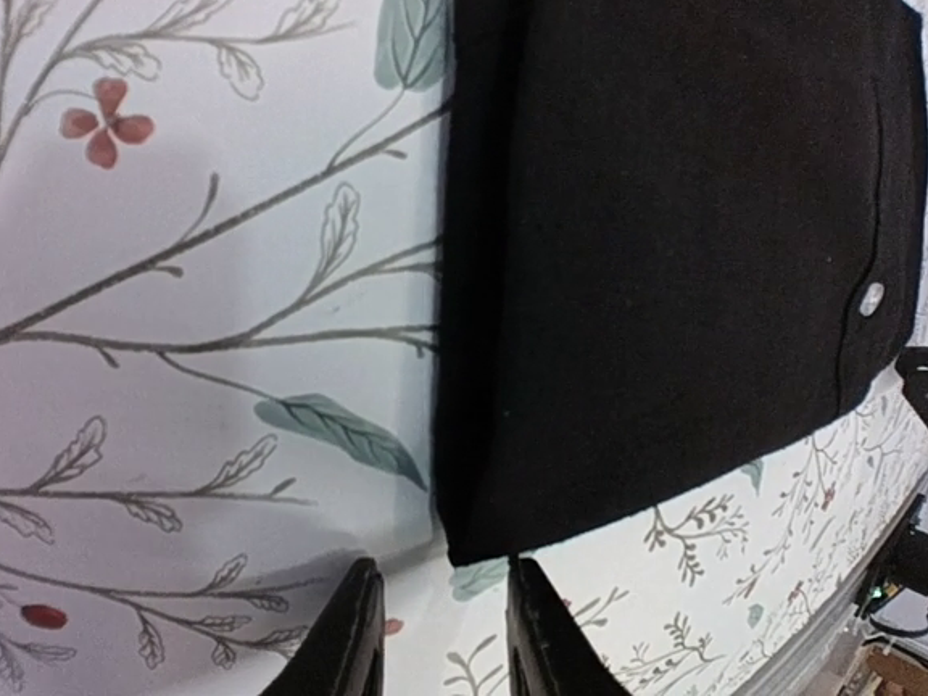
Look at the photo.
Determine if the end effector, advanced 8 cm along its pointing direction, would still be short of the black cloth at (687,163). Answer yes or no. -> no
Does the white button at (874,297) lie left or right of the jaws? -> I'd say right.
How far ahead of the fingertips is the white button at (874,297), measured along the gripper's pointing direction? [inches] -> Estimated 3.9 in.
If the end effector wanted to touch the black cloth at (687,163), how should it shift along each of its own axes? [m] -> The gripper should go 0.052 m right, 0.067 m up and 0.049 m forward.
